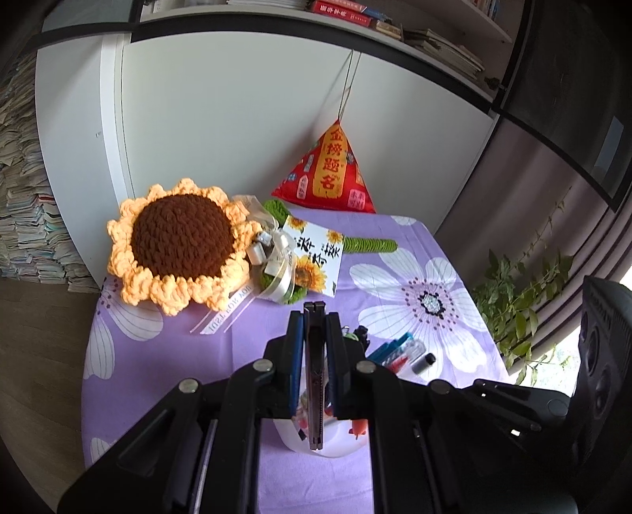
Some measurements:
Can you measure the white container at (340, 447) to the slim dark utility knife at (315, 380), in centimeters? Digits only.

7.2

How far back from the lens is the slim dark utility knife at (315, 380), in centimeters? Digits only.

11.1

In this image, is point (149, 247) over 10 cm away from the camera? Reply YES or NO.

YES

Could you check which is nearer to the camera, point (401, 259) or point (444, 138)?

point (401, 259)

